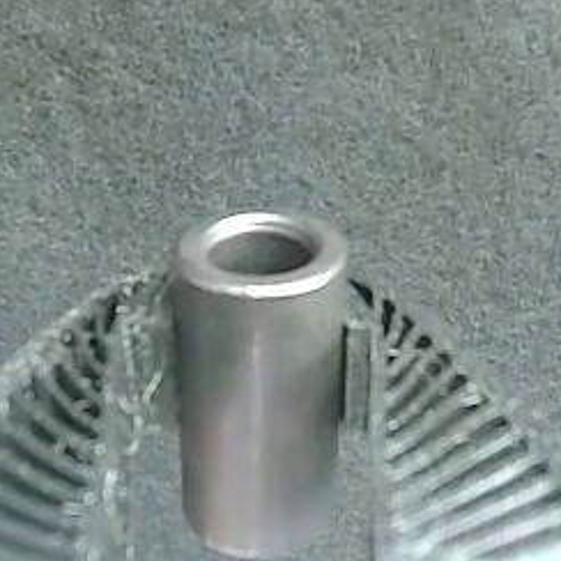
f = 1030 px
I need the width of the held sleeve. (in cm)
2cm.
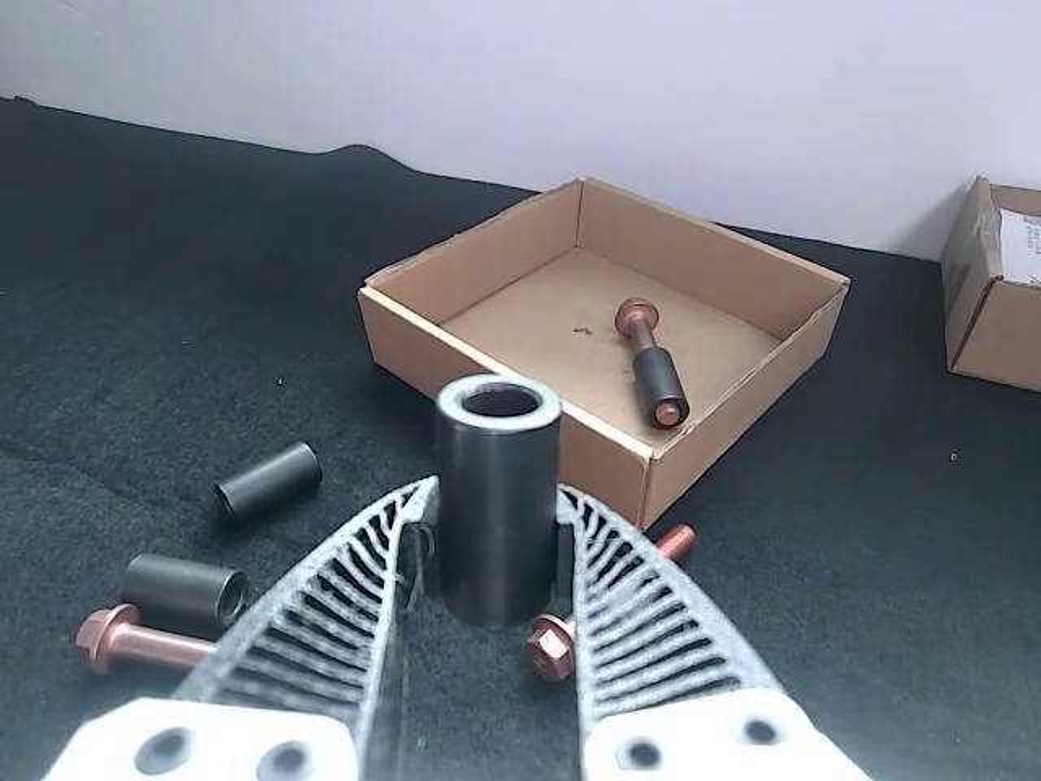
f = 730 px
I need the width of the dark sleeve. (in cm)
2cm.
